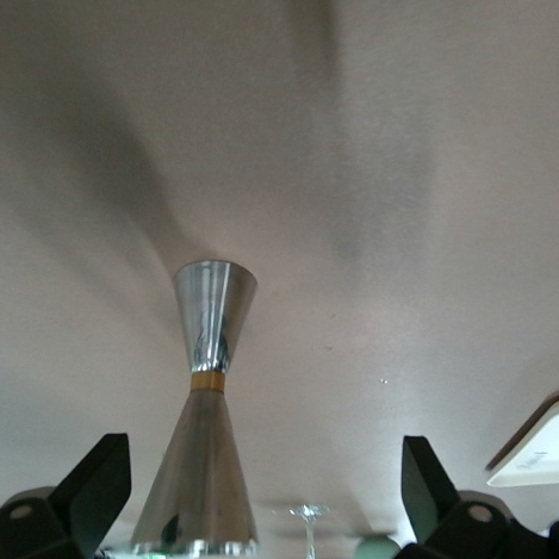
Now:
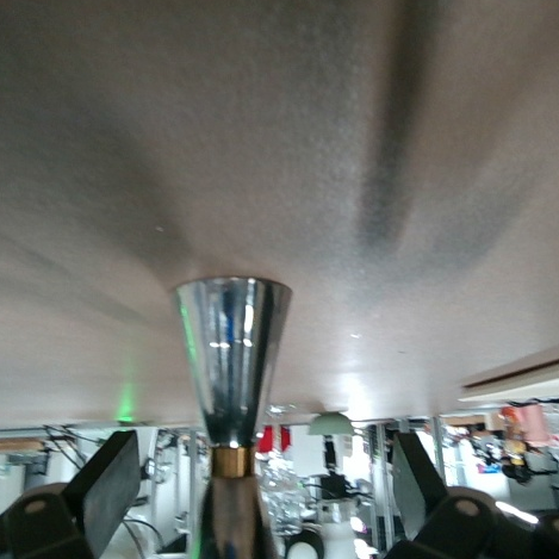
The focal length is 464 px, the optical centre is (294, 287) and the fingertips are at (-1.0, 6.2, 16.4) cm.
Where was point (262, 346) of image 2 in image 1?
[233, 312]
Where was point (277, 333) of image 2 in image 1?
[246, 310]
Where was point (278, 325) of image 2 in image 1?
[246, 304]
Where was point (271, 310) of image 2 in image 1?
[240, 289]
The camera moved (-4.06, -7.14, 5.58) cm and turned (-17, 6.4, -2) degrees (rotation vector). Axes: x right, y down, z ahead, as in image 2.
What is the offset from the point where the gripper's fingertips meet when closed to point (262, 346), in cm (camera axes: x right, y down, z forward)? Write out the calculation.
In image 1: (233, 312)
Lens distortion: small
Without the rotation = (233, 312) rotated by (17, -6.4, 2) degrees = (178, 168)
Disparity in y = 168 − 346 = -178 px
Pixels from centre = 168 − 287 = -119 px
Depth = (focal length × move down − pixels from centre × move ahead) / disparity = (464 × (-7.14) − (-119) × 5.58) / (-178) = (-3312.96 − (-664.02)) / (-178) = -2648.94 / (-178) = 14.9 cm
Right of the camera = (x − centre x) × depth / focal length = (262 − 294) × 14.9 / 464 = -1.0 cm
Down from the camera = (y − centre y) × depth / focal length = (346 − 287) × 14.9 / 464 = 1.9 cm
From the fingertips = (right, down, depth) − fingertips = (-1.0, 1.9, 14.9) − (-1.0, 6.2, 16.4) = (0.0, -4.3, -1.5) cm
Would the fingertips close on that exact spot? no
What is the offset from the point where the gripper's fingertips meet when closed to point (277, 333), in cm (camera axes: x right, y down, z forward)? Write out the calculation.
In image 1: (246, 310)
Lens distortion: small
Without the rotation = (246, 310) rotated by (17, -6.4, 2) degrees = (192, 166)
Disparity in y = 166 − 333 = -167 px
Pixels from centre = 166 − 287 = -121 px
Depth = (focal length × move down − pixels from centre × move ahead) / disparity = (464 × (-7.14) − (-121) × 5.58) / (-167) = (-3312.96 − (-675.18)) / (-167) = -2637.78 / (-167) = 15.8 cm
Right of the camera = (x − centre x) × depth / focal length = (277 − 294) × 15.8 / 464 = -0.6 cm
Down from the camera = (y − centre y) × depth / focal length = (333 − 287) × 15.8 / 464 = 1.6 cm
From the fingertips = (right, down, depth) − fingertips = (-0.6, 1.6, 15.8) − (-1.0, 6.2, 16.4) = (0.4, -4.6, -0.6) cm
Would the fingertips close on that exact spot? no
